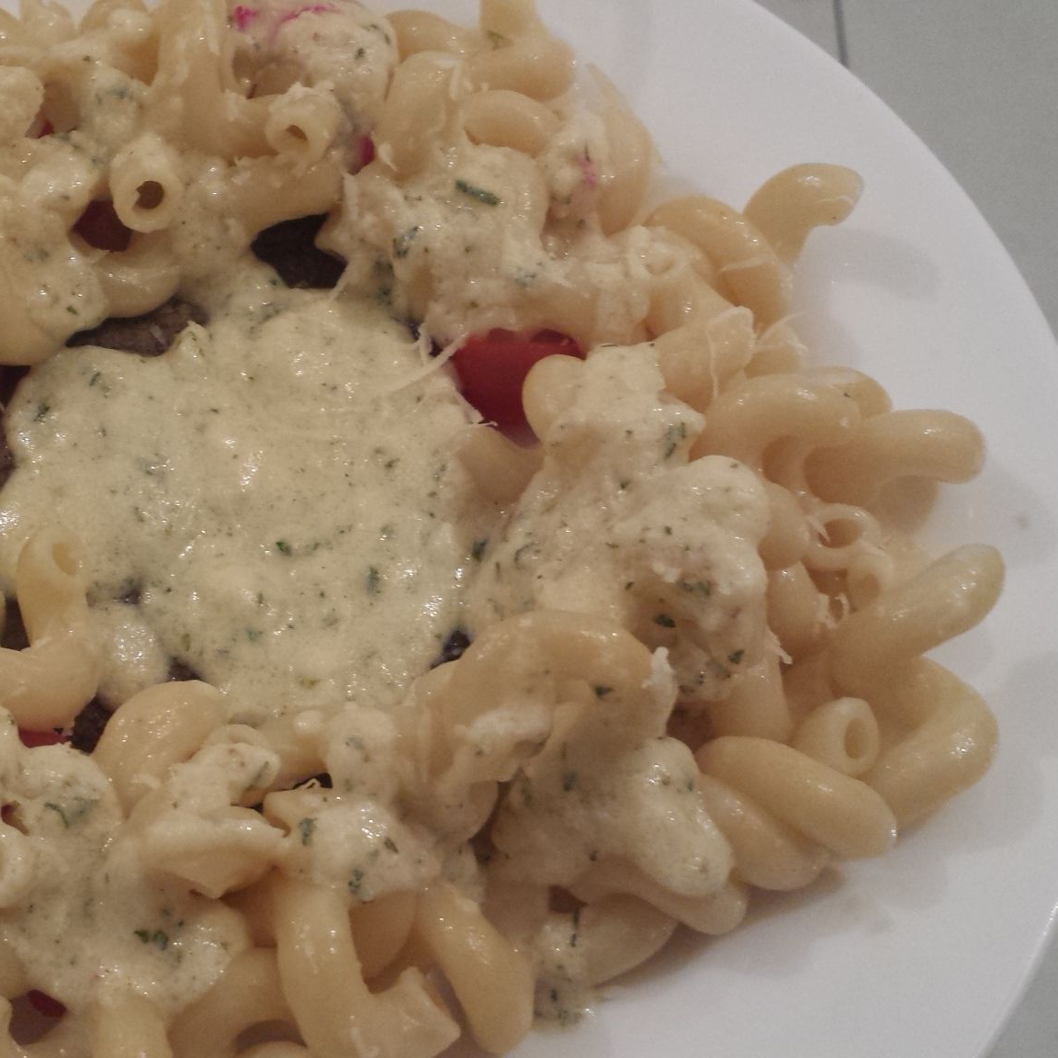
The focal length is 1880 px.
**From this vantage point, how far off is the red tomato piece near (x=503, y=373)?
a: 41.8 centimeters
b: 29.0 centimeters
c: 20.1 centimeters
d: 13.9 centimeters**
b

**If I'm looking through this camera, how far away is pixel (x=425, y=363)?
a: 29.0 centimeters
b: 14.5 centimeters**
a

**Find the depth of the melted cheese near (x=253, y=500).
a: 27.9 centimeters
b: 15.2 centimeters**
a

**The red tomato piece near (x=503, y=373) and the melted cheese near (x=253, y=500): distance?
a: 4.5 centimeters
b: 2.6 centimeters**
a

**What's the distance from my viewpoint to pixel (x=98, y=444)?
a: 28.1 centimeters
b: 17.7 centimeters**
a

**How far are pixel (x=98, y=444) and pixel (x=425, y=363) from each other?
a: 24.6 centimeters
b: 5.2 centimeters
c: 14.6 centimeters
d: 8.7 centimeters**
b

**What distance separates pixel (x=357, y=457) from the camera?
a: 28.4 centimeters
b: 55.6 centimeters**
a

